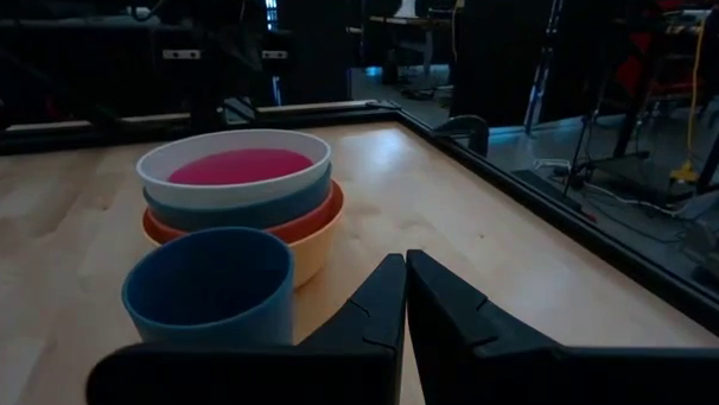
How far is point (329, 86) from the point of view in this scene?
2.660 metres

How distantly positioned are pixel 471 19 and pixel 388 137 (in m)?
2.584

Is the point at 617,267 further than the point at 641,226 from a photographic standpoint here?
No

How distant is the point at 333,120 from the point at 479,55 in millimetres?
2602

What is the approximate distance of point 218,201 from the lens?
26.4 centimetres

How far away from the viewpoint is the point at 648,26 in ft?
6.518

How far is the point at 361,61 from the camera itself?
475.9cm

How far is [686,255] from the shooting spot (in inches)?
64.30

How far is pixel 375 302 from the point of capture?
73 millimetres

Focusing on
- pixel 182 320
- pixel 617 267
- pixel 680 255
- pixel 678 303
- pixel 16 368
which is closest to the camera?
pixel 182 320

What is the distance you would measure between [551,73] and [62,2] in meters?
3.248

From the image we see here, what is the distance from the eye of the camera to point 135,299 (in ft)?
0.579

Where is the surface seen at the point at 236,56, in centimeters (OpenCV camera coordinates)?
(-15.3, -18.2, 47.8)

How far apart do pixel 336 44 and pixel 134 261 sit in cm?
248.9

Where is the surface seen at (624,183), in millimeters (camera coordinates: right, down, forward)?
(1637, -117, 2328)

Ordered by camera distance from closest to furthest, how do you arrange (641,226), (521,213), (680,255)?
(521,213), (680,255), (641,226)

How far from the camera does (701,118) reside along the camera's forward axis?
237.9cm

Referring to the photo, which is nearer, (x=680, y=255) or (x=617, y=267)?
(x=617, y=267)

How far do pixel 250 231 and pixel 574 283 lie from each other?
284mm

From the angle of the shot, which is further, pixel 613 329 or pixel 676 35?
pixel 676 35

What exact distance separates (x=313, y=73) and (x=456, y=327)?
2.692 metres

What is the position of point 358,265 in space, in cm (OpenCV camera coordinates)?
(-0.1, 5.8, 36.0)

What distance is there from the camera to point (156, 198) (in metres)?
0.277
